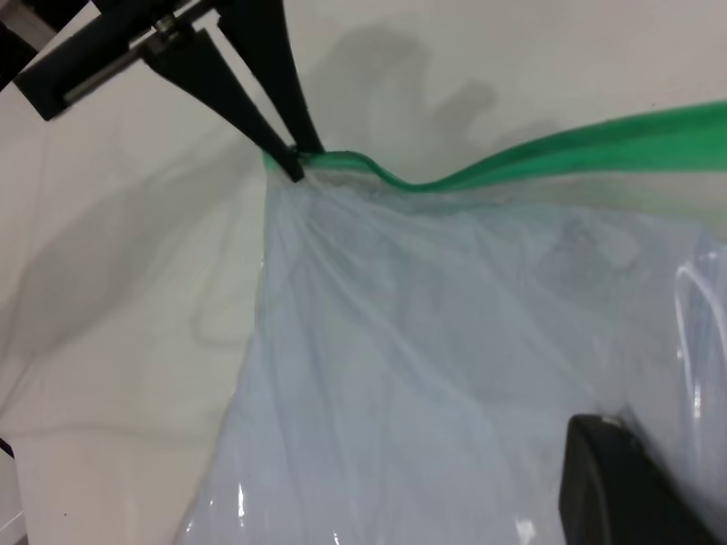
Find the green zipper and give the pixel. Don't guess: give "missing" if it isn't shown.
Answer: (567, 154)
Is the camera closer to the bag at (432, 365) than to the surface at (44, 161)? Don't guess: give "missing" if it isn't shown.
Answer: Yes
Can you tell how far the surface at (262, 249) is from the camera? A rough figure will do. Spell it out.
Answer: Forty-two centimetres
Would the surface at (190, 204) be more than 110 centimetres from the camera in this shot?
Answer: No
